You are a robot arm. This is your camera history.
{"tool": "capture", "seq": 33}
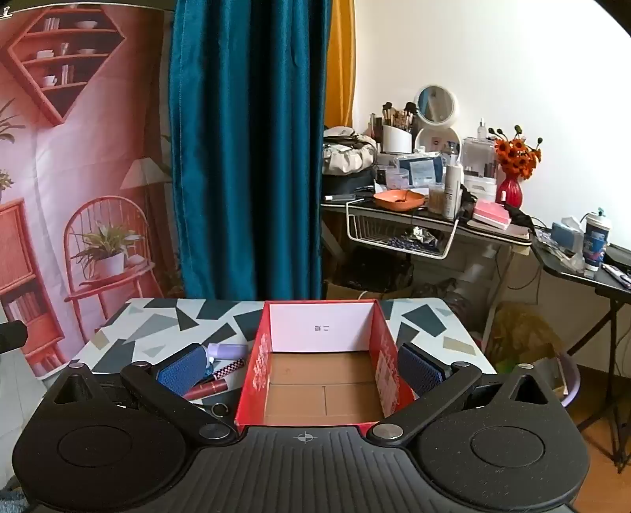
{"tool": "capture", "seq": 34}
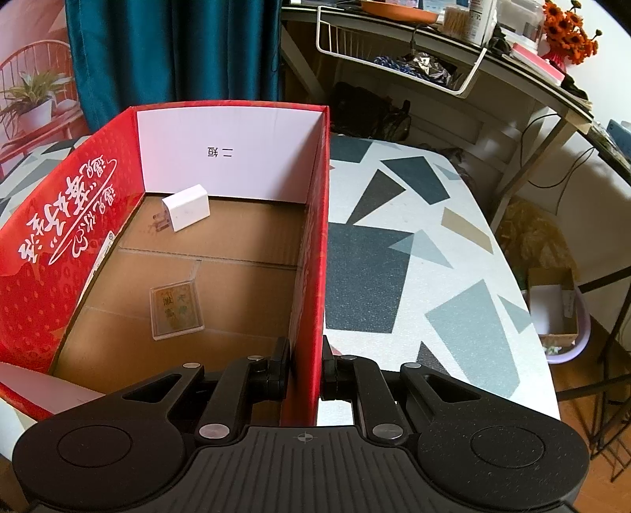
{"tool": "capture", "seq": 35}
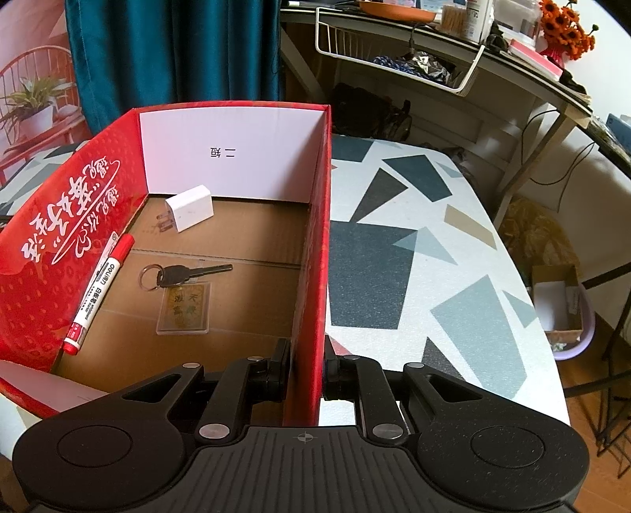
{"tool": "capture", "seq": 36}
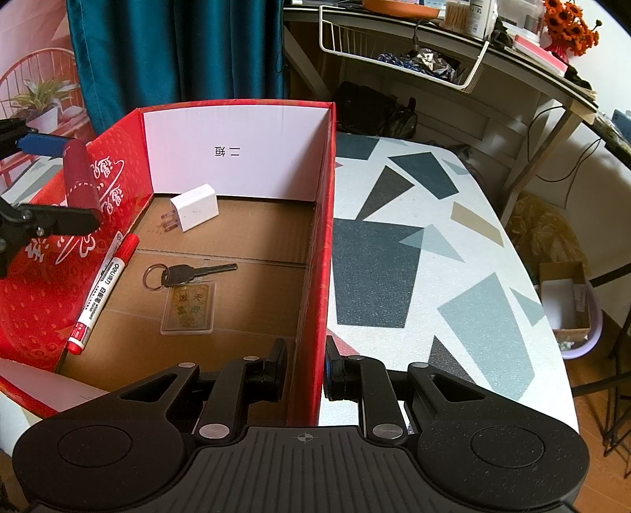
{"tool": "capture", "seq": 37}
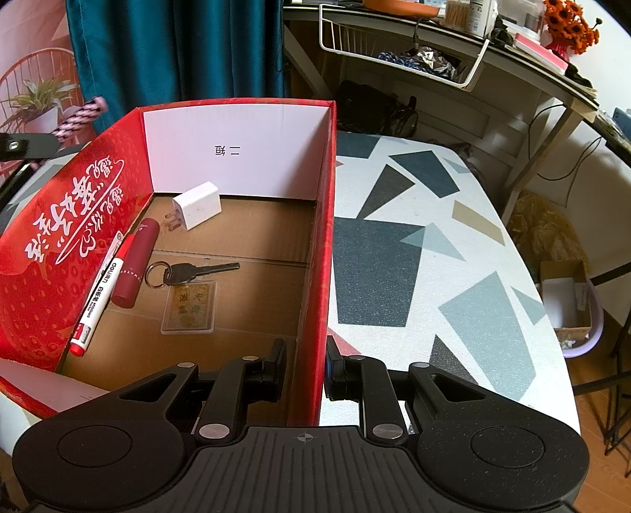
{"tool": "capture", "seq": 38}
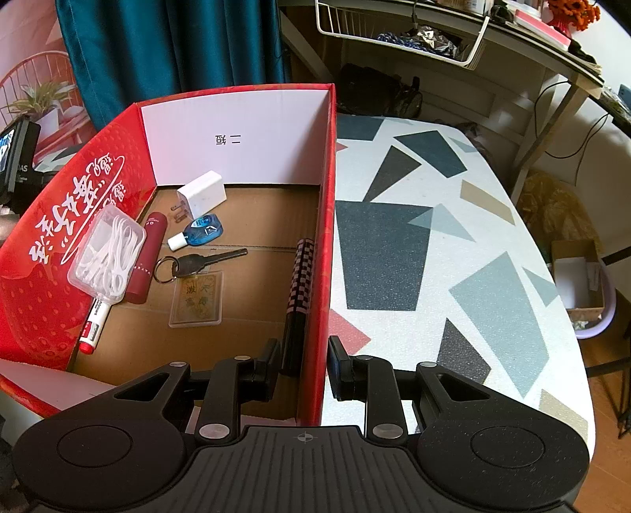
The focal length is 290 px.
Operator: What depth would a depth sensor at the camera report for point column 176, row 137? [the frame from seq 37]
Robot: ~28.6cm
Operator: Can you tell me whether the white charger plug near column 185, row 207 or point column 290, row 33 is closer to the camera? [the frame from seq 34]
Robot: the white charger plug near column 185, row 207
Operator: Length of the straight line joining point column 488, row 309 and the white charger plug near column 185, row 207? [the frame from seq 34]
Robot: ~35.4cm
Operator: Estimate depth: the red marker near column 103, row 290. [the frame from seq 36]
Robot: ~23.5cm
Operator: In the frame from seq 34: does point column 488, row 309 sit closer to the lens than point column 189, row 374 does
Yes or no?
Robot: no
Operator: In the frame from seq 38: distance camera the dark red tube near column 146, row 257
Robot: ~26.0cm
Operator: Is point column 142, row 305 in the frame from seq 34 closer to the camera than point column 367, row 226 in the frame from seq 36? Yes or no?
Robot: yes
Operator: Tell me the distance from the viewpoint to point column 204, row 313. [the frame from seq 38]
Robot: ~24.0cm
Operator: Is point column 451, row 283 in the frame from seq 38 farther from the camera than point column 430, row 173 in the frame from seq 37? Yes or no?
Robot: no
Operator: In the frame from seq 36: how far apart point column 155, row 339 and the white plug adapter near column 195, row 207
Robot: ~14.5cm
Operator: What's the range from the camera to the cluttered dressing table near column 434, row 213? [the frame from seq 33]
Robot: ~80.4cm
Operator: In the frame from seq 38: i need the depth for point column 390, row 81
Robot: ~78.6cm
